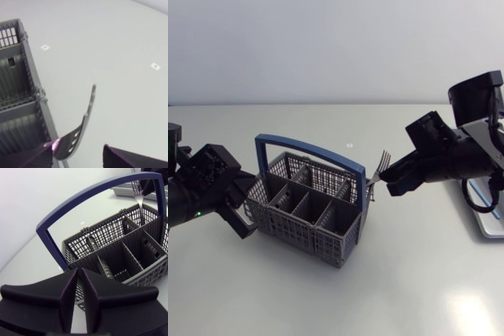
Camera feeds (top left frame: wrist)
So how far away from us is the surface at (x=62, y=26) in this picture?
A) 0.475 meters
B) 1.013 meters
A
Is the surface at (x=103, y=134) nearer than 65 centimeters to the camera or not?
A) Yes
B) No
A
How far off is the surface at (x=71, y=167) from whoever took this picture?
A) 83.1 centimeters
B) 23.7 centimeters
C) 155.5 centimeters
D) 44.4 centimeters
B
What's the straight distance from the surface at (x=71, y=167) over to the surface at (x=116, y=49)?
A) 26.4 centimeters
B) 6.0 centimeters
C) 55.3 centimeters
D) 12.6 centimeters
A
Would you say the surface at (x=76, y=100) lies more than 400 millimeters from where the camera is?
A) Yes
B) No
B
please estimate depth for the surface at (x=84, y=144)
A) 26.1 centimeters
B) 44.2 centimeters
A
